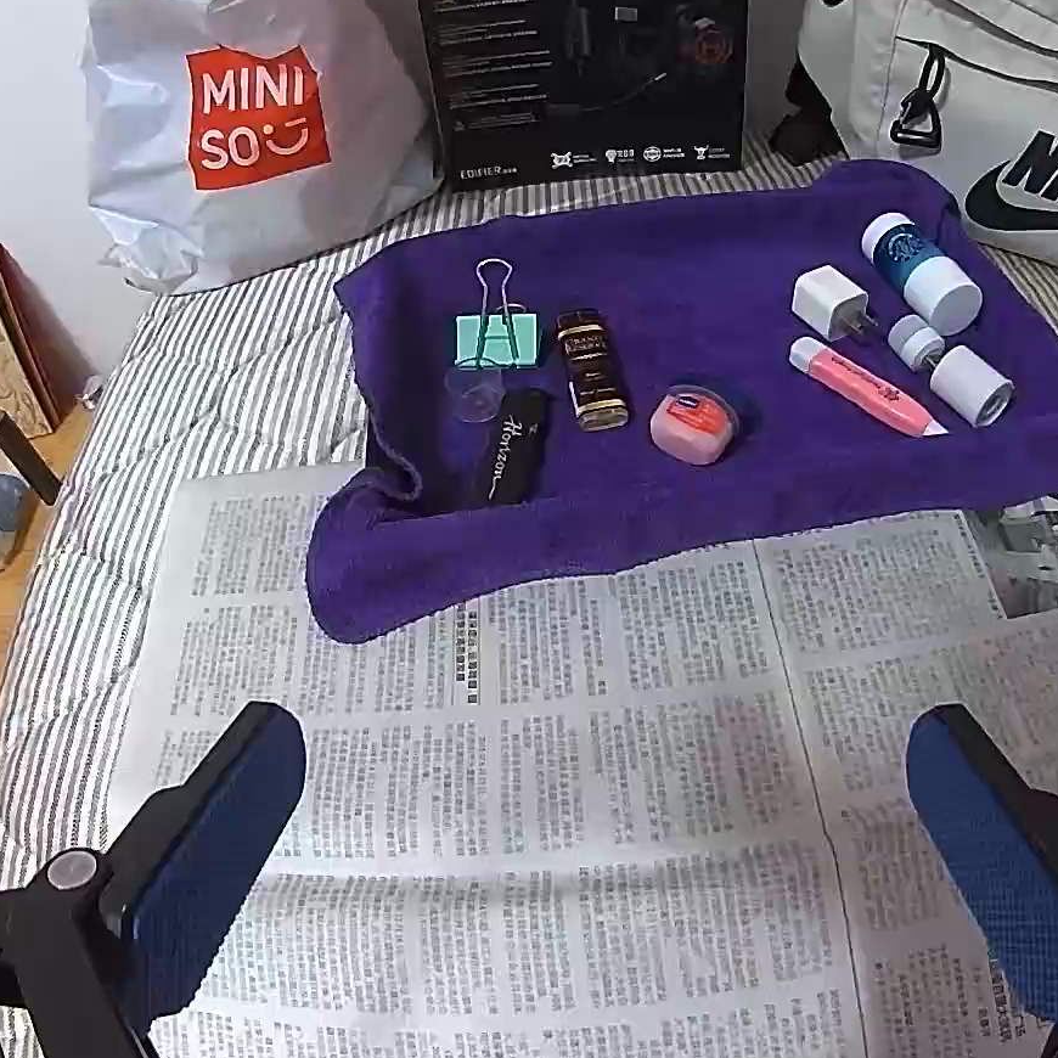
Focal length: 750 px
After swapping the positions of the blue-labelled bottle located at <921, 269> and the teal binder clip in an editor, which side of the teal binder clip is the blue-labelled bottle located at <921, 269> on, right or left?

left

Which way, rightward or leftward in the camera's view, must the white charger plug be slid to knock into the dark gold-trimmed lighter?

leftward

